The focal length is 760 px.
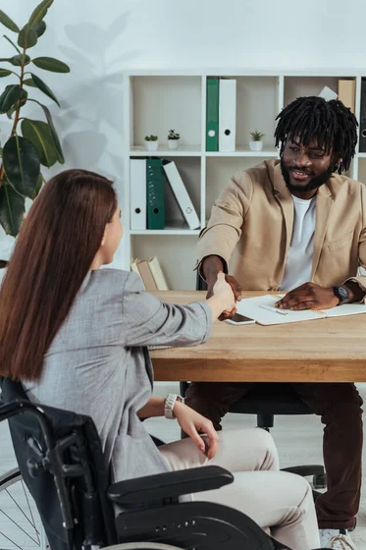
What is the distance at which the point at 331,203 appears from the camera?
2.49 meters

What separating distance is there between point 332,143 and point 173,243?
1398 mm

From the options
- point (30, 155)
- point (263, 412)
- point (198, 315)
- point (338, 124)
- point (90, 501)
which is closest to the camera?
point (90, 501)

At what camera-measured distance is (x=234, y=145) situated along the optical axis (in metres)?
3.41

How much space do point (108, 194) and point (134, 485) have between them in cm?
52

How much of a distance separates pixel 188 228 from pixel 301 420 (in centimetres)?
101

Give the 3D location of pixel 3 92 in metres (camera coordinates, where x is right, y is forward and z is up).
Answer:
(-0.78, 3.30, 0.79)

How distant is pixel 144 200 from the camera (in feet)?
11.3

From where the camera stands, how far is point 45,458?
1246 mm

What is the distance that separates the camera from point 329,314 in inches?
80.3

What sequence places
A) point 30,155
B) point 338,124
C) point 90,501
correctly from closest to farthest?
point 90,501 < point 338,124 < point 30,155

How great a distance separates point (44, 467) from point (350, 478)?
111 centimetres

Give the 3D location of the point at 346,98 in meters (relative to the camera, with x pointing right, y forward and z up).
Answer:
(0.72, 3.35, 0.78)

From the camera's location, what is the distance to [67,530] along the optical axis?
1303 mm

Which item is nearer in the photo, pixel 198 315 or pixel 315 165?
pixel 198 315

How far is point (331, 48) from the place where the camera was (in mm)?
3520

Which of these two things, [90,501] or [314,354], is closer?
[90,501]

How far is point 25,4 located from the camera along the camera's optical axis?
352cm

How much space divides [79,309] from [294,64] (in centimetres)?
254

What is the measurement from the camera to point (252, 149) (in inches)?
137

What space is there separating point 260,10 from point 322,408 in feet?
6.86

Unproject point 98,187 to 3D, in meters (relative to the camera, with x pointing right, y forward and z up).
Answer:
(-0.15, 1.38, 0.16)

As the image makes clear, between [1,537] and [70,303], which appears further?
[1,537]
